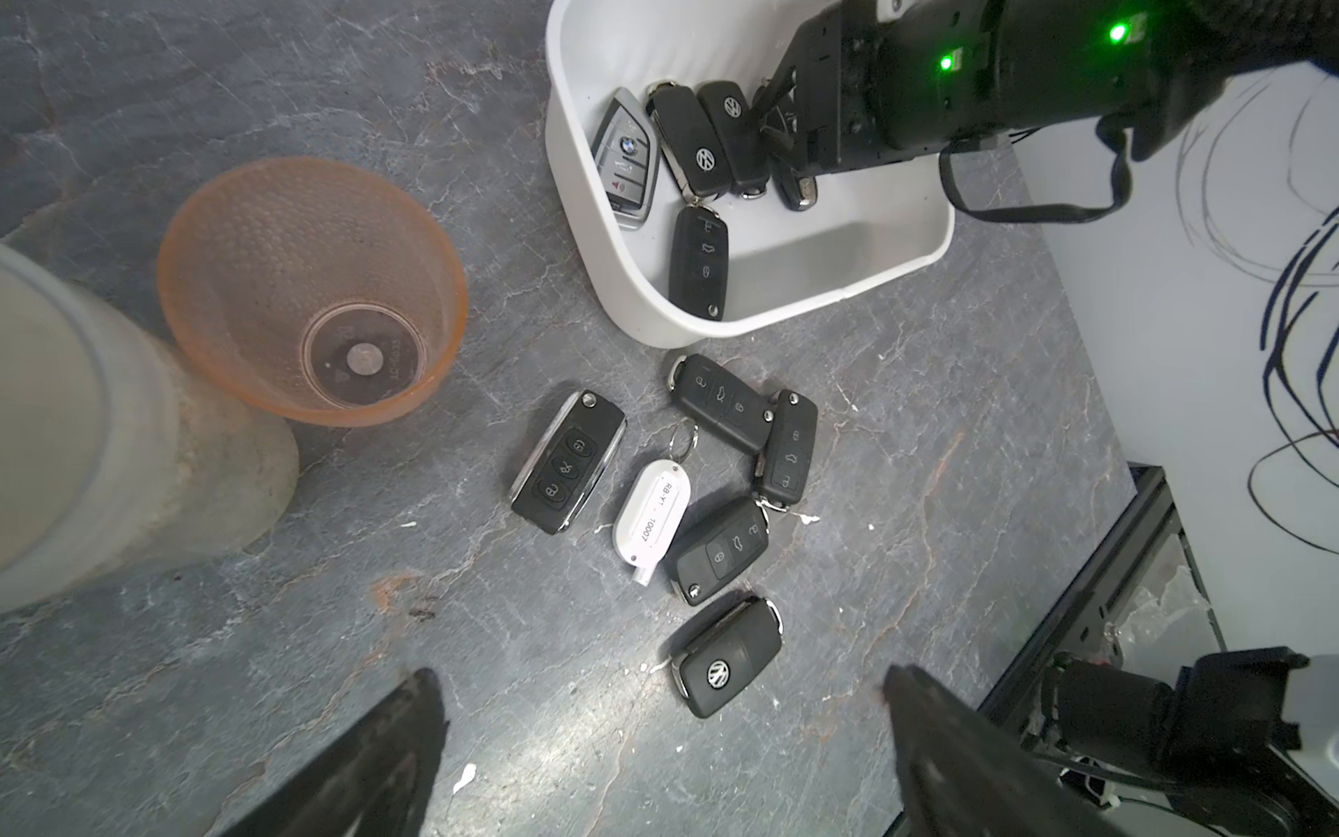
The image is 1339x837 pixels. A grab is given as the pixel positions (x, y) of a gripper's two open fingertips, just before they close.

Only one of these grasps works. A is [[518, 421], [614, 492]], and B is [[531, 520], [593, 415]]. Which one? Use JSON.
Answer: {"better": "A", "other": "too_narrow"}

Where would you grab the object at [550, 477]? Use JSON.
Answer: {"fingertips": [[518, 426], [610, 490]]}

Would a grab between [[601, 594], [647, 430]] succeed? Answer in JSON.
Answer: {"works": false, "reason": "slips"}

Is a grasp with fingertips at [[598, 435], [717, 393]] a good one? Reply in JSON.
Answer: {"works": false, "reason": "misses"}

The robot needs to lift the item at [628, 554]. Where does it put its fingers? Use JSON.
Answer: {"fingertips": [[666, 619], [704, 484]]}

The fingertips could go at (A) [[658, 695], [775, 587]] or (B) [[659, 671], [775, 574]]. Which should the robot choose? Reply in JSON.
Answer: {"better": "A", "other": "slips"}

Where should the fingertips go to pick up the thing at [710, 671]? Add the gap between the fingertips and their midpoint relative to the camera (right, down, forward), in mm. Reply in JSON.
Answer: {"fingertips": [[658, 682], [783, 616]], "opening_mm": 85, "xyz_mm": [34, 116, 259]}

